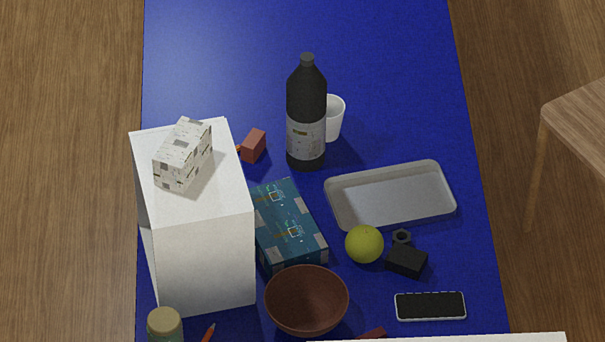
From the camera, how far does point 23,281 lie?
152.08 inches

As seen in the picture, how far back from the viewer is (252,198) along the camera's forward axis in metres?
3.09

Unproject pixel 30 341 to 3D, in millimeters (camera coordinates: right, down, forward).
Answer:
(-704, 442, 3727)

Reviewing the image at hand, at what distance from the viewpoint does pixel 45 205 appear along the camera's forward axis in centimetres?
404.8

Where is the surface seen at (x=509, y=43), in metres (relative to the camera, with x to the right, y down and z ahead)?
(0.649, -0.400, 4.531)

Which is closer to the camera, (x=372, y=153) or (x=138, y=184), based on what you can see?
(x=138, y=184)

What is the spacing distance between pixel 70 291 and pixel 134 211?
1.061 ft

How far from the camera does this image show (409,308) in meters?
2.95

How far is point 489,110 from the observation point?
4.33 m

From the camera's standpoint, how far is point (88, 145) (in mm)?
4209

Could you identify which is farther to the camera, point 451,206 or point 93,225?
point 93,225

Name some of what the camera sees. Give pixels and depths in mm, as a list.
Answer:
- nut (402, 234): 3083 mm
- phone (429, 306): 2954 mm

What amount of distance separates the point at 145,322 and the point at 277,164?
515mm

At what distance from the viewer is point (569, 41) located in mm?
4540

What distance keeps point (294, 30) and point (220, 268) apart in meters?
0.89

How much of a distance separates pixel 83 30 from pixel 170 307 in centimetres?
192.2

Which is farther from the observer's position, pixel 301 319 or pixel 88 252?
pixel 88 252

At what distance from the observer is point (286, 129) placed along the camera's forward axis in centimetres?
316.6
